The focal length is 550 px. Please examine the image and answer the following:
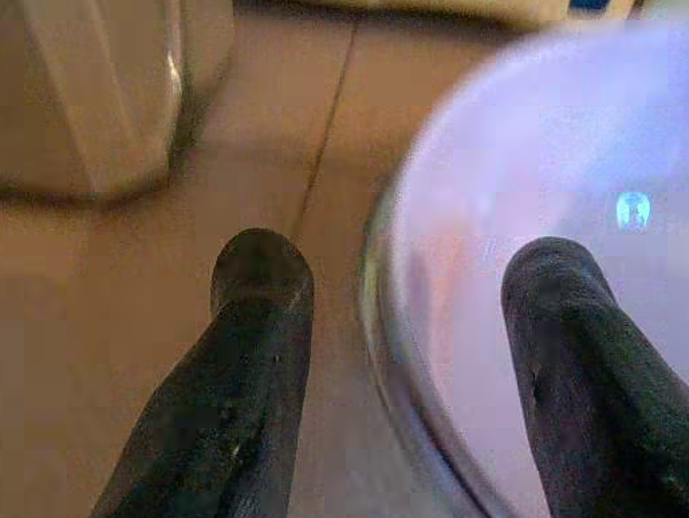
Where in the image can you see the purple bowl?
[673,283]

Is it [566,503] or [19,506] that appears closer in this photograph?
[566,503]

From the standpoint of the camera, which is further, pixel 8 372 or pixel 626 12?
pixel 626 12

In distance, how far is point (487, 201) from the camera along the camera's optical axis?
0.471 ft

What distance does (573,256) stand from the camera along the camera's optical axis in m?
0.091

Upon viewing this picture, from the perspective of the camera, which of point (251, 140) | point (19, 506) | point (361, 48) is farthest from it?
point (361, 48)

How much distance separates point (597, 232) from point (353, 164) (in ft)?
0.331

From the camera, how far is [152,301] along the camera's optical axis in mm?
175

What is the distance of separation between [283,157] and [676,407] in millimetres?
183

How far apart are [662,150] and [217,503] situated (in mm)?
151

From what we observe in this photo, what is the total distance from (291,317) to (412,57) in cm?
22.5

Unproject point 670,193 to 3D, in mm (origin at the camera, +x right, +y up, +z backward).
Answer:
(96, 19, -154)

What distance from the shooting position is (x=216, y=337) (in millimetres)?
73

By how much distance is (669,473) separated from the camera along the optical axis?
0.054m

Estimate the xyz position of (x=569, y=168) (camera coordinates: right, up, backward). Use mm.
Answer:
(64, 26, -152)

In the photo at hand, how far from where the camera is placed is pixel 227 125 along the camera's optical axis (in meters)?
0.230

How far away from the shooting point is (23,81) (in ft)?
0.470

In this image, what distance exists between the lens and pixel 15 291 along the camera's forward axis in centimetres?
17.4
